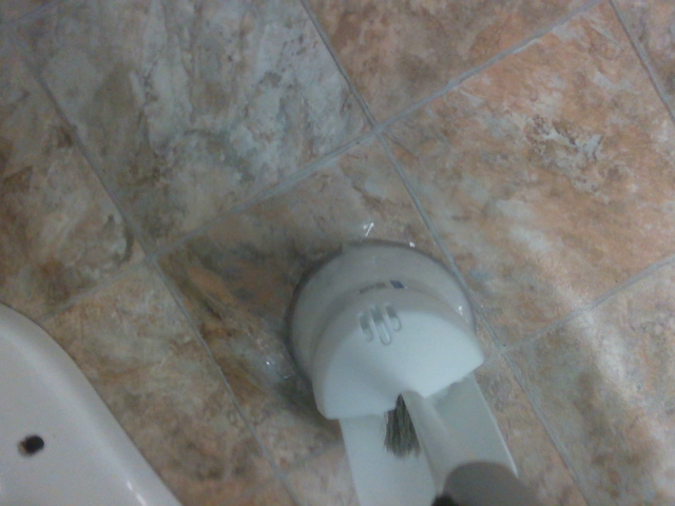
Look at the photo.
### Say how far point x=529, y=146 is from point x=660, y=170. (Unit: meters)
About 0.082 m, straight-line.

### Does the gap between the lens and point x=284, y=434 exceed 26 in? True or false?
False

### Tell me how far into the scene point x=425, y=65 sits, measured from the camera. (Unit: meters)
About 0.382 m from the camera.

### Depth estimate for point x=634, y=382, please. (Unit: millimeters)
I'd estimate 400 mm.

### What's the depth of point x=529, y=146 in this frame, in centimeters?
Maybe 38.8 cm.

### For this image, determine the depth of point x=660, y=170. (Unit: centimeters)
39.3 cm from the camera.

